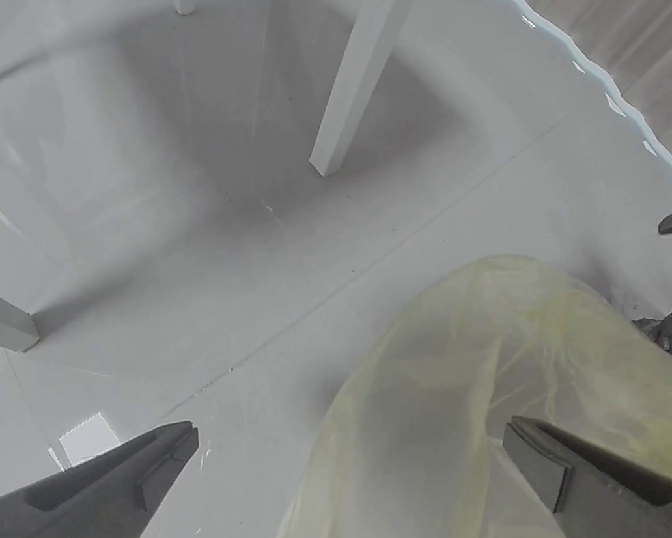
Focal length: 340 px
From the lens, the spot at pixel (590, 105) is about 29 in away.
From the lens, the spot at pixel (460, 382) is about 12 in away.
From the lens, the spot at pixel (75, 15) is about 14 in away.
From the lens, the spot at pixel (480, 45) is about 25 in away.
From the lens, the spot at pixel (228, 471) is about 9 in away.
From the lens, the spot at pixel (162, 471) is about 3 in away.
